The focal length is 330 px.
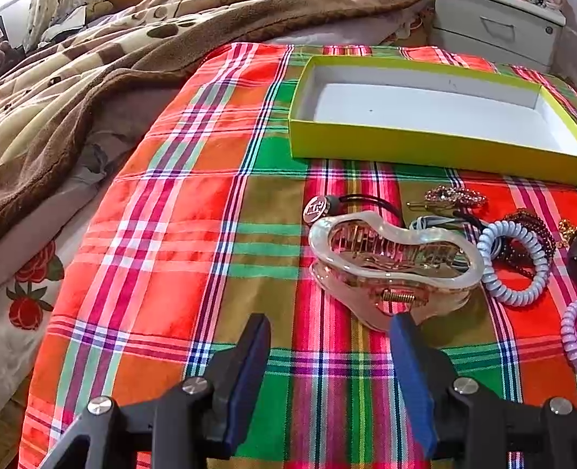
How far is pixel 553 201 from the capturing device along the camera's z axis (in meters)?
0.207

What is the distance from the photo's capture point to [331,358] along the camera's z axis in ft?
0.514

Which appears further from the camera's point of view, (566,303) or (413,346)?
(566,303)

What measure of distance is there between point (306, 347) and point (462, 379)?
0.098m

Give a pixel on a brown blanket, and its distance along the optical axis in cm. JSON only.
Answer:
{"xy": [63, 79], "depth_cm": 61.5}

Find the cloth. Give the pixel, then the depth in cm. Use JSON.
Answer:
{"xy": [204, 242], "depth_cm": 21.0}

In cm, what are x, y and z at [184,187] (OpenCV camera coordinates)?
(-8.0, -3.5, 24.4)

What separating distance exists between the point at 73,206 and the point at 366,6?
72.0 cm

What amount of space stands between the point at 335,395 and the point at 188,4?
1.144 meters

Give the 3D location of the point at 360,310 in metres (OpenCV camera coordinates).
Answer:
(0.036, 0.038, 0.162)

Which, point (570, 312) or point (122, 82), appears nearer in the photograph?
point (570, 312)

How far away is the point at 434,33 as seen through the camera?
0.815 metres

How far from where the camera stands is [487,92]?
30.8 centimetres

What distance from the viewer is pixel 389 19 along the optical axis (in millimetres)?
674

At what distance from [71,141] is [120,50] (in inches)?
17.71

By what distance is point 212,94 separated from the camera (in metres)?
0.345

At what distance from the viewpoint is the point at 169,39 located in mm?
546

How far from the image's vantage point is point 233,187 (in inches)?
9.34

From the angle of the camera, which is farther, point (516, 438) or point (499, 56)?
point (499, 56)
